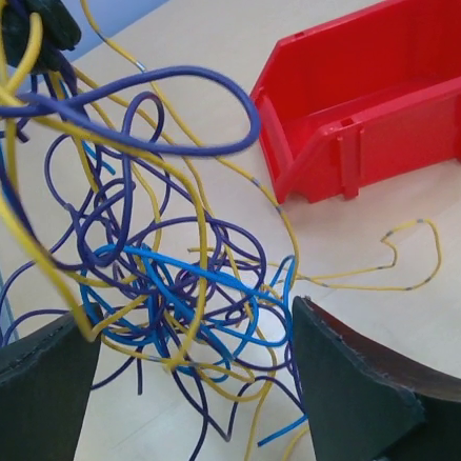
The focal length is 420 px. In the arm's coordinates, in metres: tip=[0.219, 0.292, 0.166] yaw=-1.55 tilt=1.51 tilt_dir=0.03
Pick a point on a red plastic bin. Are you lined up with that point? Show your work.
Red plastic bin: pixel (394, 88)
Going straight down, the gripper lands at: (268, 417)
Gap right in the image: about 0.145 m
Gap up in the image: about 0.269 m
Image right, in the arm's axes = (cos(yaw), sin(yaw)) = (cos(-1.55), sin(-1.55)) = (0.021, -1.000)
Image up, in the arm's axes = (-sin(yaw), cos(yaw)) = (1.000, 0.021)
Move = gap right * image right + gap up * image up = 0.145 * (0.021, -1.000) + 0.269 * (1.000, 0.021) = (0.272, -0.139) m
Goal = tip + move = (0.219, 0.292) + (0.272, -0.139) = (0.491, 0.153) m
Distance to move = sqrt(0.272^2 + (-0.139)^2) = 0.305 m
Lined up (within 0.02 m)? 0.305 >= 0.02, so no
